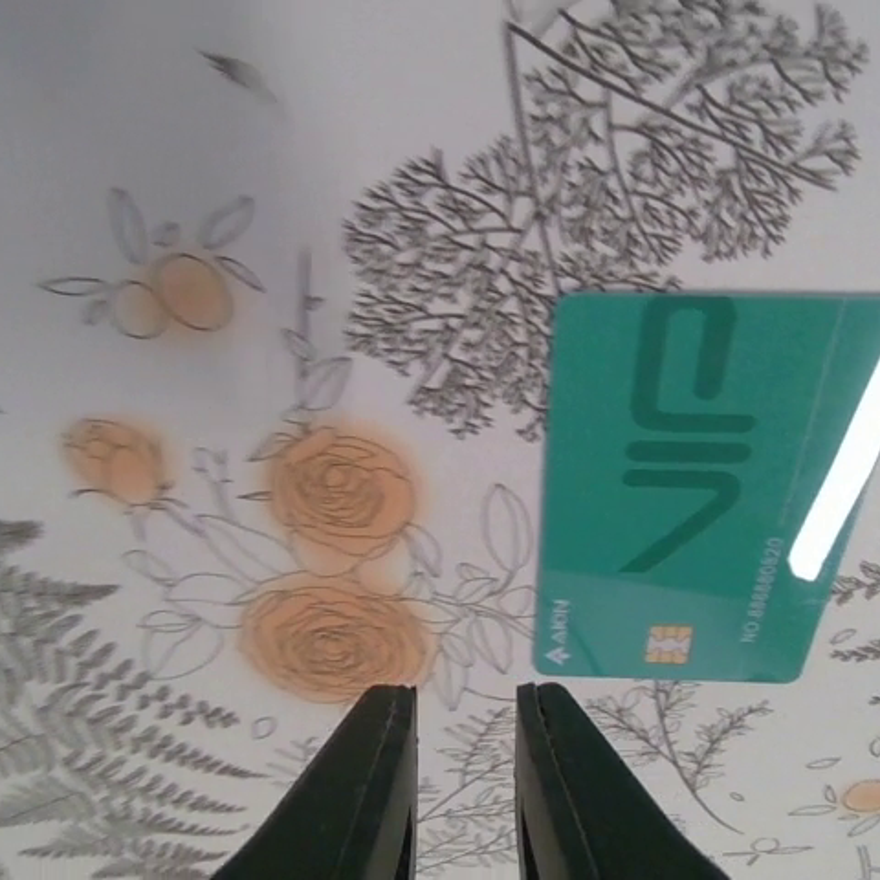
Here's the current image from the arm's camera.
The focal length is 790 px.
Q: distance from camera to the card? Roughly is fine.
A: around 12 centimetres
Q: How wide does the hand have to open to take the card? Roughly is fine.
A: around 5 centimetres
